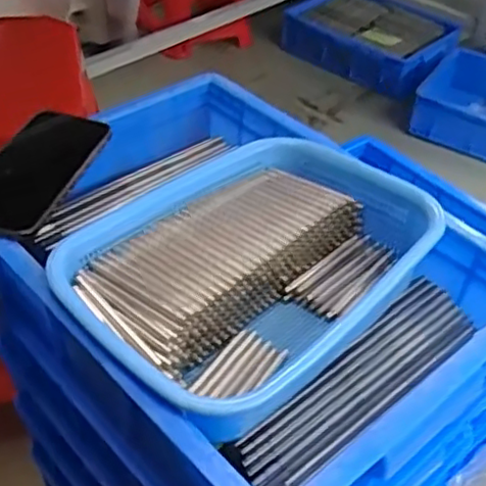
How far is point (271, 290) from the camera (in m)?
0.49
